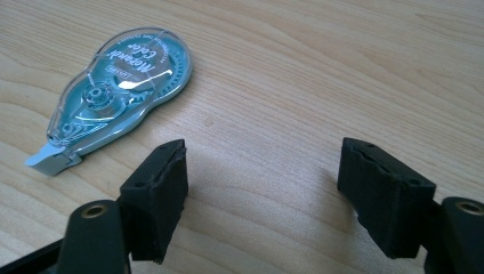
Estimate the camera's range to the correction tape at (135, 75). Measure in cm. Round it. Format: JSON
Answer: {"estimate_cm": 12}
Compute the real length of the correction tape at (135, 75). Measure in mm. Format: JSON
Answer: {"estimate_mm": 81}
